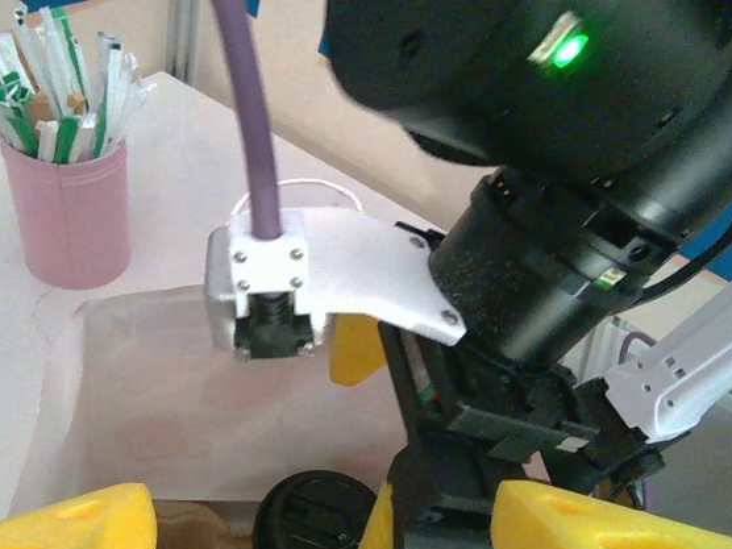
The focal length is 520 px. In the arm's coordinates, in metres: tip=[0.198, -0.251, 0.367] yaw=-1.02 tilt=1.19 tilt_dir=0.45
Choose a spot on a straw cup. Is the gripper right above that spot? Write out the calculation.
Straw cup: at (69, 211)
Where the gripper would land: below the image
Gap right in the image: about -0.171 m
Gap up in the image: about 0.340 m
Image right, in the arm's axes = (cos(yaw), sin(yaw)) = (cos(-1.02), sin(-1.02)) = (0.523, -0.852)
Image up, in the arm's axes = (-sin(yaw), cos(yaw)) = (0.852, 0.523)
Move = gap right * image right + gap up * image up = -0.171 * (0.523, -0.852) + 0.340 * (0.852, 0.523) = (0.200, 0.324) m
Goal = tip + move = (0.198, -0.251) + (0.200, 0.324) = (0.398, 0.073) m
Distance to move = sqrt(0.200^2 + 0.324^2) = 0.381 m
Lined up (within 0.02 m)? 0.381 >= 0.02, so no
